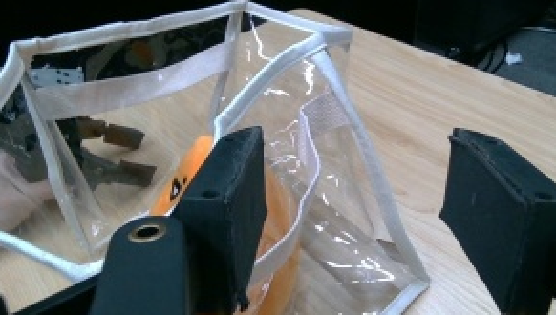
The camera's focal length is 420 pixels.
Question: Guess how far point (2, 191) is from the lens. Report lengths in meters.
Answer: The camera is 0.414 meters from point (2, 191).

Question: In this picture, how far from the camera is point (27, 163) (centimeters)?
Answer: Its depth is about 40.4 centimeters.

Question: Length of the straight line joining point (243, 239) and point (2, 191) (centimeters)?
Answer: Estimated: 41.2 centimeters.

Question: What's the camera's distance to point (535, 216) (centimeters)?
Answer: That's 6.8 centimeters.

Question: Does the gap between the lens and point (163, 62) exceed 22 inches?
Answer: No

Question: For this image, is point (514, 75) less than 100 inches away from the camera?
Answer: Yes

